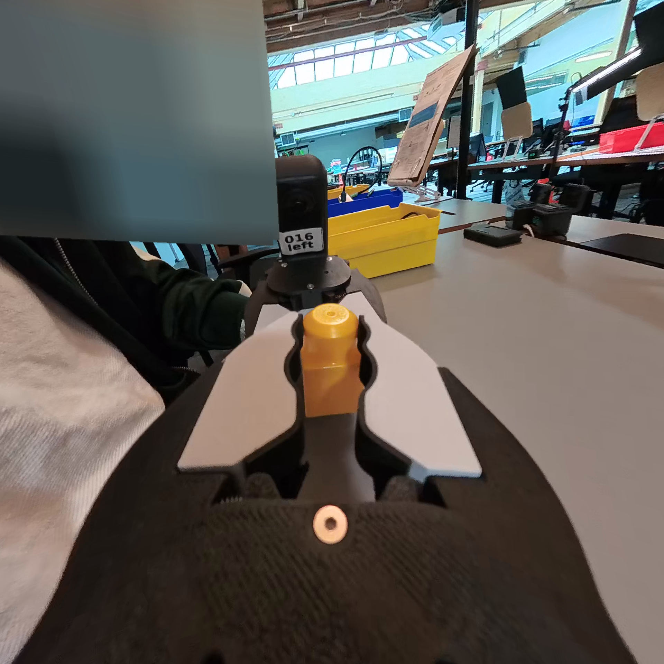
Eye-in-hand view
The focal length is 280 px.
Measured from the camera, pixel column 444, row 332 is 35.9 cm away.
Between pixel column 444, row 332 and pixel column 584, row 191, the distance is 48.4 cm.
From the viewpoint of this photo, pixel column 542, row 491 is 6.0 cm away.
Of pixel column 244, row 441 and pixel column 619, row 546, the more remote from the camera is pixel column 619, row 546.
In this image, the depth of pixel column 291, row 300 is roughly 22.4 cm.
The range from the camera to pixel column 623, row 646 is 4.2 cm.
The distance from the camera to pixel column 584, row 191 is 54.7 cm.
The distance separating pixel column 623, row 646 and pixel column 291, row 300 is roughly 21.1 cm.
